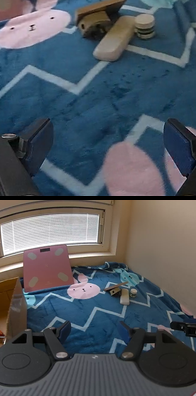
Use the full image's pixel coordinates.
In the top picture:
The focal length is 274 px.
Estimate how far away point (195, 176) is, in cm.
6.9
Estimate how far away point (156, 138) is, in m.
0.289
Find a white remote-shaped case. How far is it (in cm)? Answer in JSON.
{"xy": [113, 43], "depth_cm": 42.0}
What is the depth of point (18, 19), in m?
0.565
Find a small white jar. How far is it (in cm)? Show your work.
Pixel: (144, 27)
Endpoints: (144, 13), (144, 38)
Size in the image = 38 − 13 = 25 px
True size ≈ 4.0 cm
Depth = focal length × true size / size in the image = 274 × 4.0 / 25 = 43.8 cm
